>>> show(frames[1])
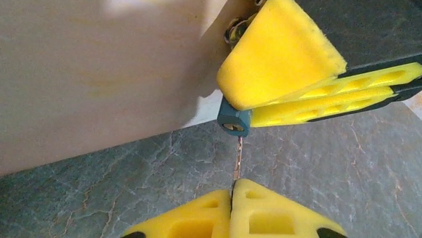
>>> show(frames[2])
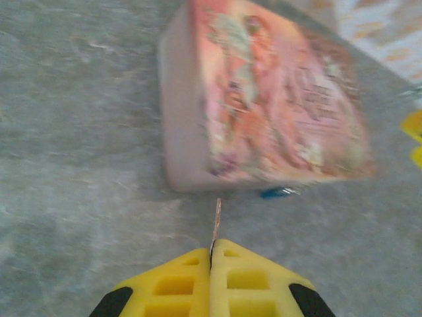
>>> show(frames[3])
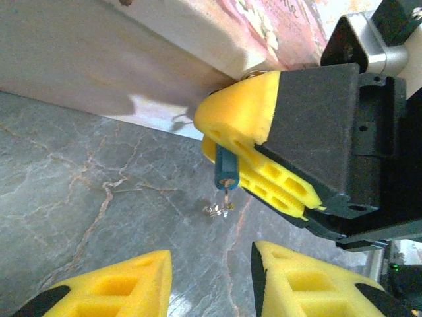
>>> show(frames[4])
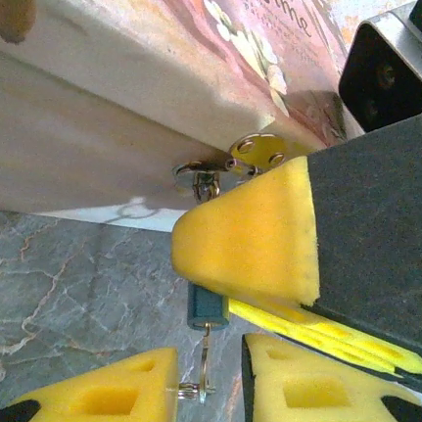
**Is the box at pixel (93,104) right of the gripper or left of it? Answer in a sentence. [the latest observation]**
The box at pixel (93,104) lies to the gripper's left.

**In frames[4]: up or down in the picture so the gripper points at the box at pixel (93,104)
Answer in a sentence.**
The gripper, to aim squarely at the box at pixel (93,104), must move in the image up.

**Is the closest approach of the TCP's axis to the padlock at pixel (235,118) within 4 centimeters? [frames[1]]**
yes

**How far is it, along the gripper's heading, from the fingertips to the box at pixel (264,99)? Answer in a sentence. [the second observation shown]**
The box at pixel (264,99) lies ahead of the gripper tips, along the gripper axis, by 16.3 centimeters.

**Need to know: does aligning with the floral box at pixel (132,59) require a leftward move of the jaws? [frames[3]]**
yes

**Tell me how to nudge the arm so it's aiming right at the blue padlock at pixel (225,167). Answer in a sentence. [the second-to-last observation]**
The sideways and vertical offset from the gripper's axis to the blue padlock at pixel (225,167) is 0.6 centimeters to the right and 1.9 centimeters up.

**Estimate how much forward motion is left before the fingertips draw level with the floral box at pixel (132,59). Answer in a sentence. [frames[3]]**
In the gripper's forward direction, the gap from the tips to the floral box at pixel (132,59) measures 3.7 centimeters.

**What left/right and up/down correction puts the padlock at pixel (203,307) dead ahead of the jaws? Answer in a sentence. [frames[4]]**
Centering the claw on the padlock at pixel (203,307) means moving it 0.2 centimeters to the left and 0.7 centimeters up.

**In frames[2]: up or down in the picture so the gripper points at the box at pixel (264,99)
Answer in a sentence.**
For pointing at the box at pixel (264,99), the required shift in the wrist image is up.

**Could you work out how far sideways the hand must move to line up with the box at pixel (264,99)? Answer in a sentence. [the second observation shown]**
Taken left-right from the claw, the box at pixel (264,99) is located 4.7 centimeters to the right.

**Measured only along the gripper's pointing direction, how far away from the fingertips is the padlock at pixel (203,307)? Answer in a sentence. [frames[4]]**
Along where the gripper points, the separation between its tips and the padlock at pixel (203,307) is 0.9 centimeters.

